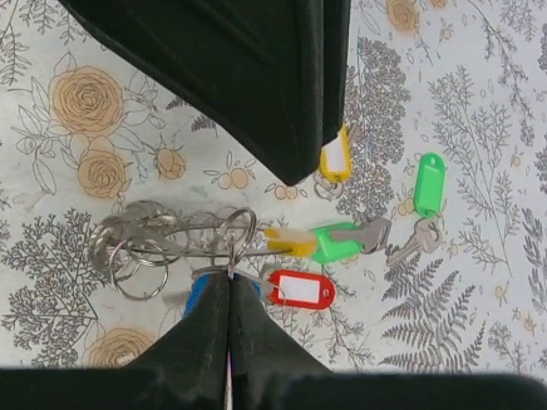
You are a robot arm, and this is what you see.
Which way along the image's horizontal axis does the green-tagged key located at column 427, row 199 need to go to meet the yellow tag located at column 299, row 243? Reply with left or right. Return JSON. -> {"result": "left"}
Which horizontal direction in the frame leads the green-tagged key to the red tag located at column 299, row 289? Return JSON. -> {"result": "left"}
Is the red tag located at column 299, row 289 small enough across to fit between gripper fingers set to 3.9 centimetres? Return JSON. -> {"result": true}
